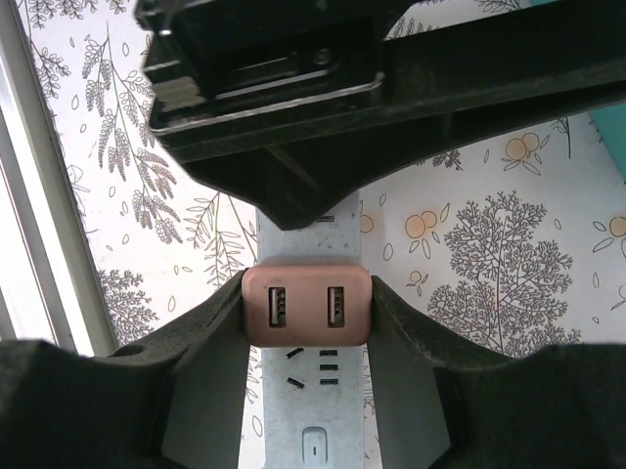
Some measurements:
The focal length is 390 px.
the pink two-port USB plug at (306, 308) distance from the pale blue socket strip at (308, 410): 0.072 m
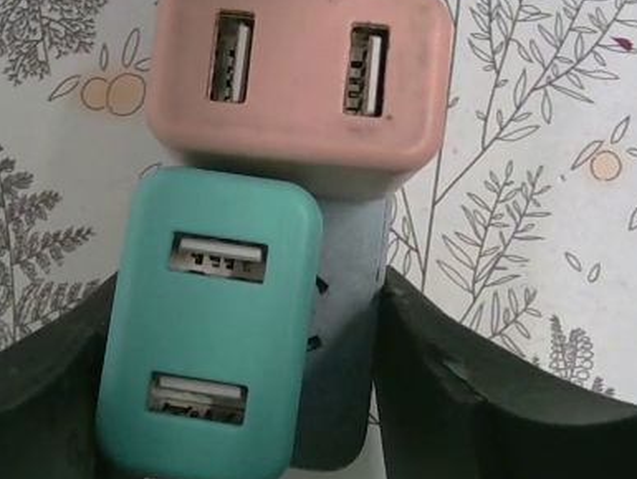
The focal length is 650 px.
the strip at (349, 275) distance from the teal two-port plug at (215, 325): 0.045 m
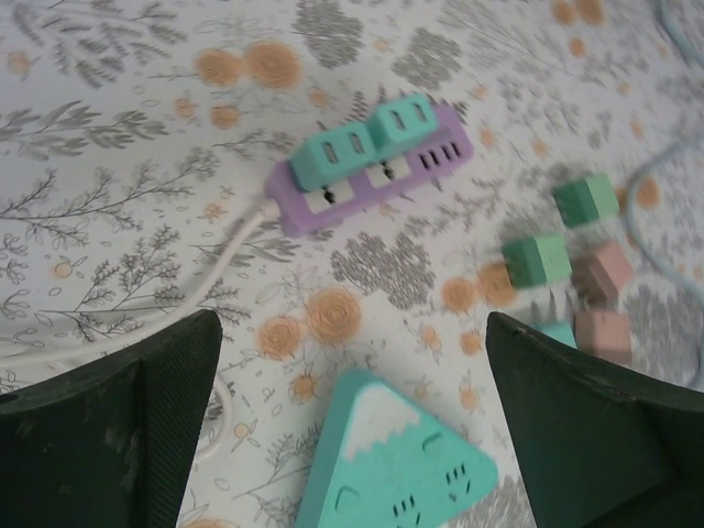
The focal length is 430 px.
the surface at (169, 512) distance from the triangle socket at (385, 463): 0.181 m
